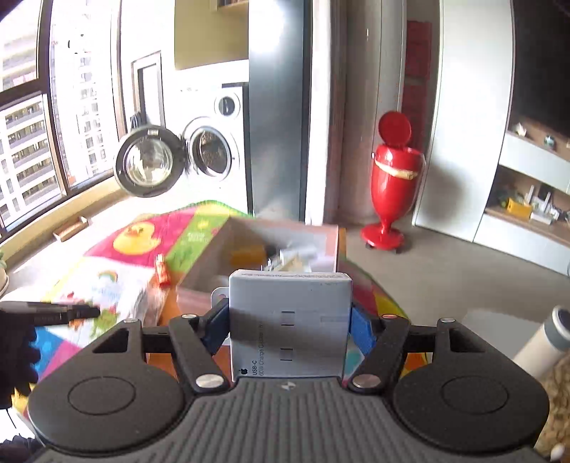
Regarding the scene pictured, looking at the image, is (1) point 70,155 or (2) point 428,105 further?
(1) point 70,155

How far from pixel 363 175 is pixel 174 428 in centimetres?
154.1

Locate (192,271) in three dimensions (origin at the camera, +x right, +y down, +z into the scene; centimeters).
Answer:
(-13.4, 4.4, 35.4)

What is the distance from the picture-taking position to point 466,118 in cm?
114.6

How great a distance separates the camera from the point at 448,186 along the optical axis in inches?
55.28

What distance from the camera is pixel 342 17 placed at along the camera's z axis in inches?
37.73

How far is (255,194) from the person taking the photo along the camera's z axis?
1.58m

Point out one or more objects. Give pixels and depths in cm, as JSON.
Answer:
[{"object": "white charger box", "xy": [288, 320], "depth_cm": 10.9}, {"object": "pink box", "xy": [213, 263], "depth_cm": 41.4}]

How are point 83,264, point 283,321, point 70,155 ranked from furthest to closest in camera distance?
1. point 70,155
2. point 83,264
3. point 283,321

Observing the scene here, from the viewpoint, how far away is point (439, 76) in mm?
1117

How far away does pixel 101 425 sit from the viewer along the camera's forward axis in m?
0.03

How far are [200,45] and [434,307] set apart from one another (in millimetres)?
2172

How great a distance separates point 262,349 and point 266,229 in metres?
0.37

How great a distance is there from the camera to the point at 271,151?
1374 millimetres

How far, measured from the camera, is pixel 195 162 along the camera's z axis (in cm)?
166.6

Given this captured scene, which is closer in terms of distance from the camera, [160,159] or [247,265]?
[247,265]

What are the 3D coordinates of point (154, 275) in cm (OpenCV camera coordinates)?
(-24.1, 6.3, 43.4)

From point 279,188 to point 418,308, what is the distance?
0.96 meters
